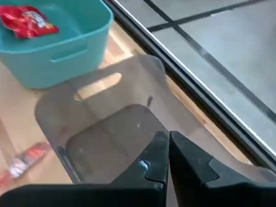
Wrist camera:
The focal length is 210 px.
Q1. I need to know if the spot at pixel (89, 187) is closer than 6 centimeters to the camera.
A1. Yes

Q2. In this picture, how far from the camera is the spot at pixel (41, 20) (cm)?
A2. 35 centimeters

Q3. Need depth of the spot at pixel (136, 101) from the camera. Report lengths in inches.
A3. 11 inches

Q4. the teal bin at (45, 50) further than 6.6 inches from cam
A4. Yes

